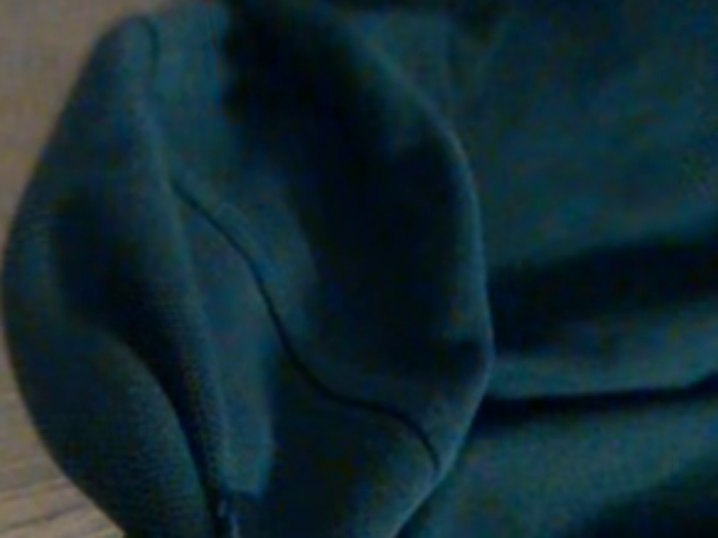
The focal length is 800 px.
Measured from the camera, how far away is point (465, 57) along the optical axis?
0.247 metres

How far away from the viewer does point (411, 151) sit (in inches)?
9.00

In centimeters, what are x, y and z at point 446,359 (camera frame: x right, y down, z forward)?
(2.3, 2.5, 23.1)

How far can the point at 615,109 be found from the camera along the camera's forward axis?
267mm

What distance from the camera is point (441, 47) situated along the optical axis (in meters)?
0.243

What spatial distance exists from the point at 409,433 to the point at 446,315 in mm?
34

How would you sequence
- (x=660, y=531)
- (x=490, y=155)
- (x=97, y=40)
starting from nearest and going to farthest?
1. (x=97, y=40)
2. (x=490, y=155)
3. (x=660, y=531)

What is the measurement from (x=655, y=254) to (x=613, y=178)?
28 mm

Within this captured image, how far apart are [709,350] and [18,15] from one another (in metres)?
0.230

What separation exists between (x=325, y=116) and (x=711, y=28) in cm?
13.6

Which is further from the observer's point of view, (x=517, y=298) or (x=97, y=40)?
(x=517, y=298)

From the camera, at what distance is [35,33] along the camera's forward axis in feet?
0.650

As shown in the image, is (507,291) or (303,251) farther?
(507,291)

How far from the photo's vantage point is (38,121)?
19.8cm

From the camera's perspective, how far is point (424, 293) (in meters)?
0.232

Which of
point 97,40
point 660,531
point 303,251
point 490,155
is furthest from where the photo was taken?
point 660,531

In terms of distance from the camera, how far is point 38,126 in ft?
0.651

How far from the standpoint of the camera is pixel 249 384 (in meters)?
0.216

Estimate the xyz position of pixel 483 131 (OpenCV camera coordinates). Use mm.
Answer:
(36, -41, 250)

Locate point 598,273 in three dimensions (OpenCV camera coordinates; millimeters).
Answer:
(73, 1, 267)

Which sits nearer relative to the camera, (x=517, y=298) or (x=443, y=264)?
(x=443, y=264)

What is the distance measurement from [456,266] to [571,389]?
0.058 meters

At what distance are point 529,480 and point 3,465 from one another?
15.3cm
